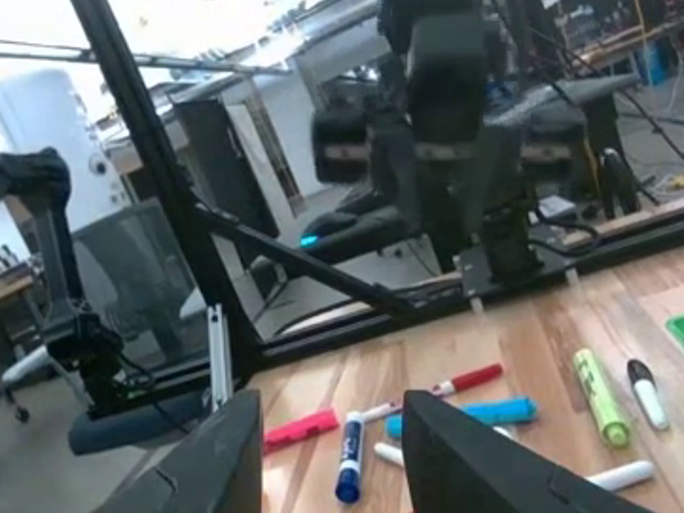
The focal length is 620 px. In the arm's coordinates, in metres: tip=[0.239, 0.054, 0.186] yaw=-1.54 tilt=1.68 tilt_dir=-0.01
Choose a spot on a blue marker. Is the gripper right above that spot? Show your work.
Blue marker: at (353, 432)
Going straight down, the gripper lands: below the picture
Offset right in the picture ≈ -0.008 m
Offset up in the picture ≈ 0.388 m
Picture right, in the arm's axes = (cos(yaw), sin(yaw)) = (cos(-1.54), sin(-1.54)) = (0.031, -1.000)
Picture up, in the arm's axes = (-sin(yaw), cos(yaw)) = (1.000, 0.031)
Move = offset right × picture right + offset up × picture up = -0.008 × (0.031, -1.000) + 0.388 × (1.000, 0.031) = (0.388, 0.020) m
Target = tip + move = (0.239, 0.054) + (0.388, 0.020) = (0.627, 0.074) m
Length of the move = √(0.388² + 0.020²) = 0.389 m
Lined up (within 0.02 m)? 0.389 ≥ 0.02, so no
